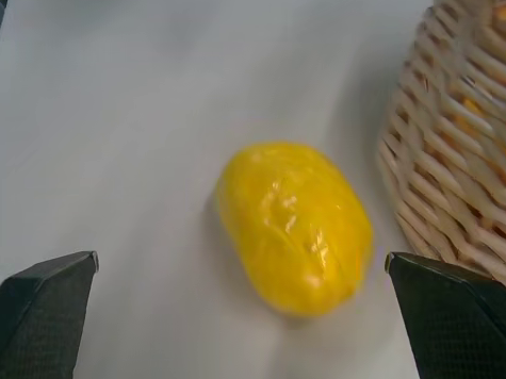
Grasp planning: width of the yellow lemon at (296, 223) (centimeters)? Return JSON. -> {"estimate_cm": 5.0}
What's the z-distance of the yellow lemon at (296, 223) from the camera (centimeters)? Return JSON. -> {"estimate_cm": 15.4}
